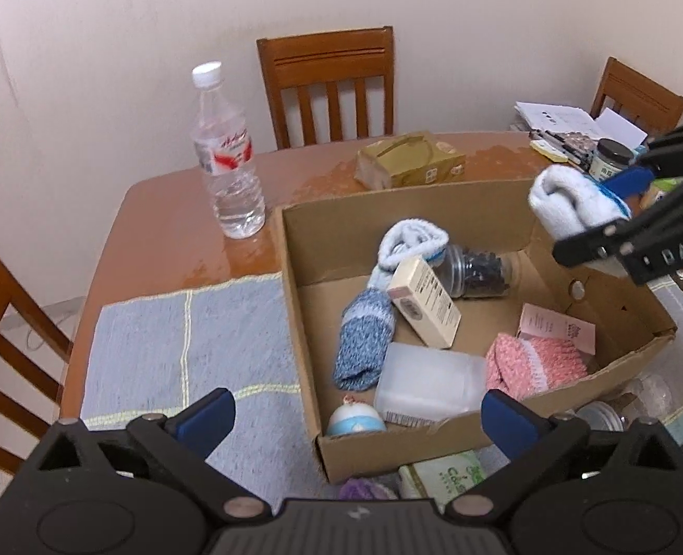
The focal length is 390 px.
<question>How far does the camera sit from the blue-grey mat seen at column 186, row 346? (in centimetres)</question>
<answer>about 35.9 centimetres</answer>
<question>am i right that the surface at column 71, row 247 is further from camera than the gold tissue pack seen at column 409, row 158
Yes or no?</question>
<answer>yes</answer>
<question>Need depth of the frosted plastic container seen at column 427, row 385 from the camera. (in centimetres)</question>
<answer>about 28.0 centimetres</answer>
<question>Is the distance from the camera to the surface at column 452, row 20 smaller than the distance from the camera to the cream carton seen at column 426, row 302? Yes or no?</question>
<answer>no</answer>
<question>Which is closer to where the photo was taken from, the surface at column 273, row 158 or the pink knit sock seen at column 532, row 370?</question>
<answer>the pink knit sock seen at column 532, row 370</answer>
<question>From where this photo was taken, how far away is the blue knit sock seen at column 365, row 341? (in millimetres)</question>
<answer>about 294 millimetres</answer>
